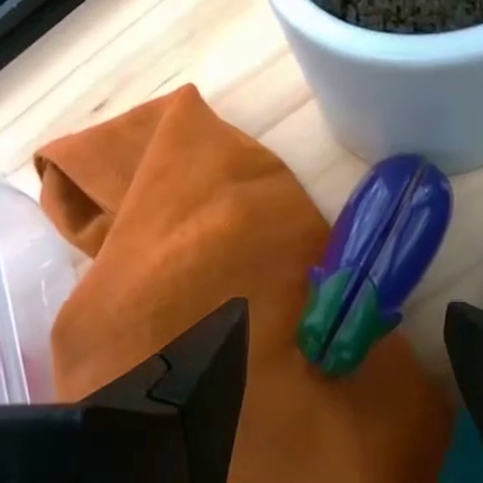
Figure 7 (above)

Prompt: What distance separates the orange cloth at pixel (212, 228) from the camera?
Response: around 13.4 cm

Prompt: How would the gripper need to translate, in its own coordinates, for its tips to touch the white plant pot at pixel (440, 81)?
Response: right 2.3 cm; up 5.6 cm; forward 1.7 cm

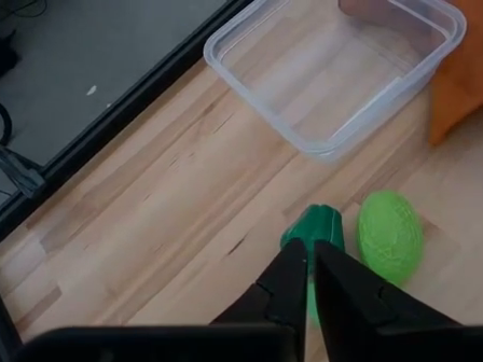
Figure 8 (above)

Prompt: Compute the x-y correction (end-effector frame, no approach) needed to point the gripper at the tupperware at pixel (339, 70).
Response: right 5.2 cm; up 5.6 cm

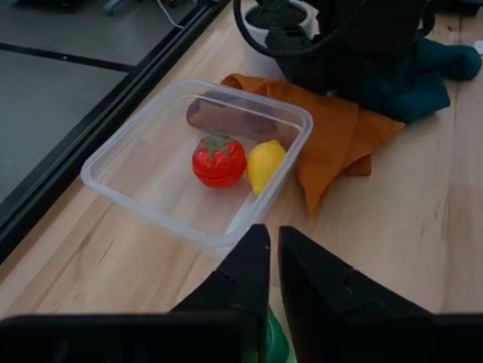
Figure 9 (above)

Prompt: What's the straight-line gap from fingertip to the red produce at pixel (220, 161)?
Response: around 23.5 cm

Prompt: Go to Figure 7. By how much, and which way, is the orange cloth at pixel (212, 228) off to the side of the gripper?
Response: left 3.8 cm

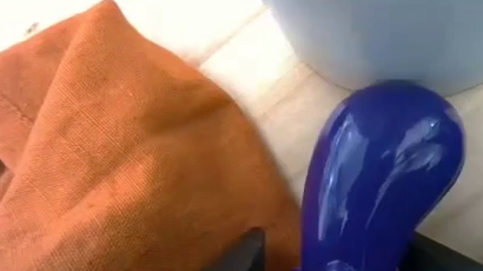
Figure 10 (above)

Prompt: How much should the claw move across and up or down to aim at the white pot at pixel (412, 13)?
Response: right 1.1 cm; up 6.0 cm

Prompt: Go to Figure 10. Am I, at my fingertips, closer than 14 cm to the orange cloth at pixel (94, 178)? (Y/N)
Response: Y

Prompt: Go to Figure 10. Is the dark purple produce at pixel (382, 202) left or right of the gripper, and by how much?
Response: right 0.9 cm

